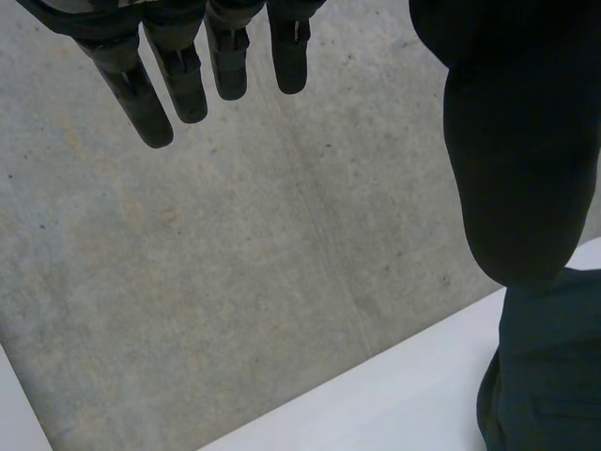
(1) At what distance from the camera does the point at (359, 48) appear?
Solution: around 739 millimetres
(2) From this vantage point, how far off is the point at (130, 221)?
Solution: around 641 millimetres
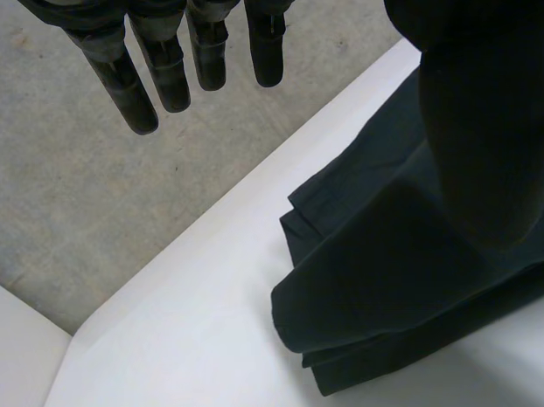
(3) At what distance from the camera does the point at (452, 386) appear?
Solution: around 157 millimetres
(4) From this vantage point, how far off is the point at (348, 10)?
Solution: around 700 millimetres
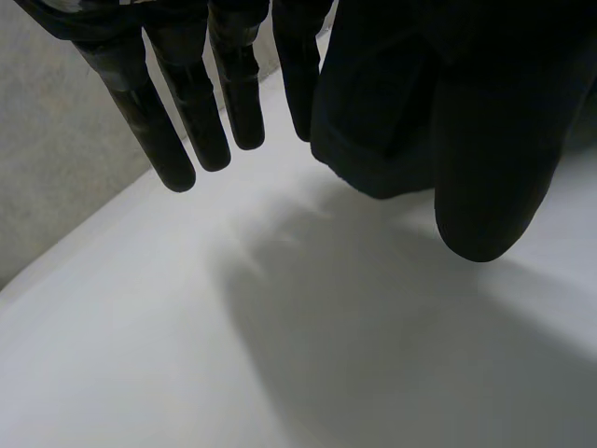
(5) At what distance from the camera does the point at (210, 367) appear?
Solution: around 156 millimetres
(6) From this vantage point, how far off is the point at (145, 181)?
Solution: around 519 millimetres
